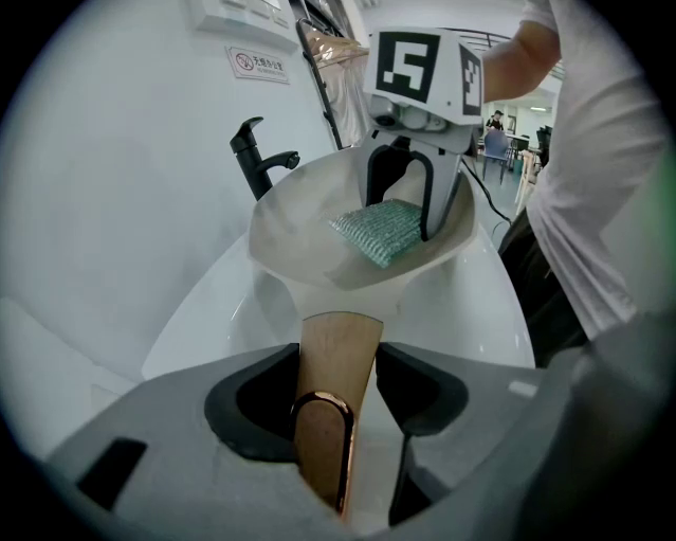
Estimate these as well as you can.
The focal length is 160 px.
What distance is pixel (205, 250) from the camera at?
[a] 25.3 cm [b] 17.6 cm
[a]
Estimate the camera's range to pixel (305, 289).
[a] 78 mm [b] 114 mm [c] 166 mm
[b]
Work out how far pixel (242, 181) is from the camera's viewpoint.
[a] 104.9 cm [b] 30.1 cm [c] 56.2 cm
[b]
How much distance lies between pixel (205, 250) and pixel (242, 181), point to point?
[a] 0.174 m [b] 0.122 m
[a]
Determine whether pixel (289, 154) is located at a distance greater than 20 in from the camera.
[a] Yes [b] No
[b]
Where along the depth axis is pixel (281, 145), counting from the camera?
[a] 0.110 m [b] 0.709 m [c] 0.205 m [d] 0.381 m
[d]
